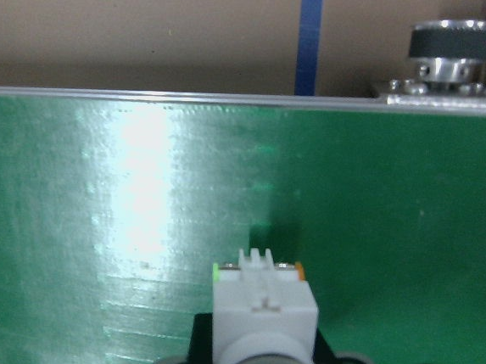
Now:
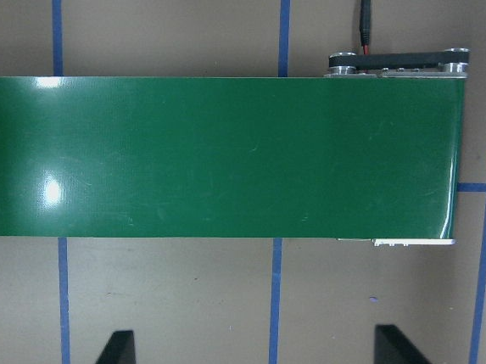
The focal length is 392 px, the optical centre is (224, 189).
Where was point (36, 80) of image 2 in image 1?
out of view
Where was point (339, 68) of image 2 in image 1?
[436, 62]
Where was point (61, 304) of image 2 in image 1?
out of view
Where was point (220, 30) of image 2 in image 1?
out of view
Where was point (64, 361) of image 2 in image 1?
out of view
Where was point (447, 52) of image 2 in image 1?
out of view
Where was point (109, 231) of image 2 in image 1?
out of view
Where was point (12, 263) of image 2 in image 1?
out of view
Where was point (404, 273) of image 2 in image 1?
out of view
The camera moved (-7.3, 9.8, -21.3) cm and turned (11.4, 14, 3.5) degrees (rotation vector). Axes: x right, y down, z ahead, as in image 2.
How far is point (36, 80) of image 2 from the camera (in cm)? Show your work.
In image 1: out of view, so can't triangulate
Depth ≈ 35.5 cm
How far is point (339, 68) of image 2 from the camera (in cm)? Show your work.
In image 1: (436, 62)
Lens distortion: small
With the camera's turn undone = (436, 62) rotated by (-11.4, -14, -3.5) degrees = (314, 143)
Disparity in y = 143 - 68 = 75 px
Pixels from centre = 143 - 189 = -46 px
Depth = (focal length × move down - pixels from centre × move ahead) / disparity = (392 × 9.8 - (-46) × (-21.3)) / 75 = (3841.6 - 979.8) / 75 = 2861.8 / 75 = 38.2 cm
